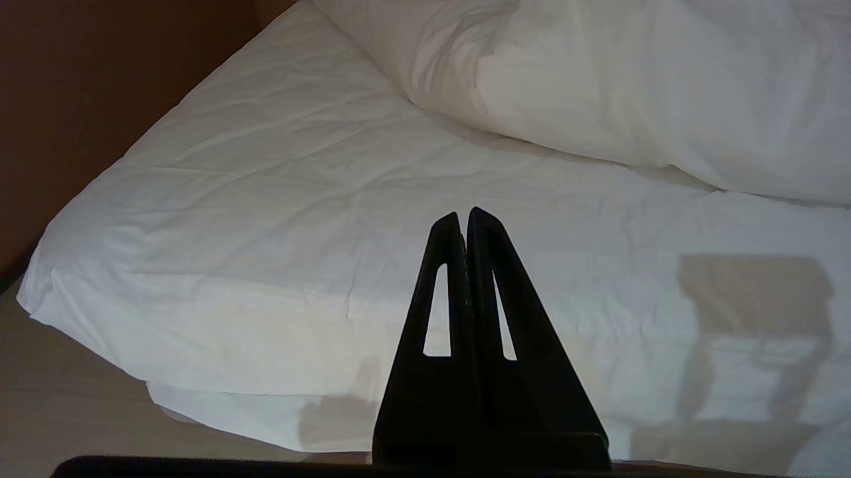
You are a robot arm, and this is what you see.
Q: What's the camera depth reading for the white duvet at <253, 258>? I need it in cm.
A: 47.1 cm
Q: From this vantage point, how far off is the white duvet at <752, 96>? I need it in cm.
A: 44.8 cm
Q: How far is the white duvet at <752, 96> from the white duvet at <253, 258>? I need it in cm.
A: 55.2 cm
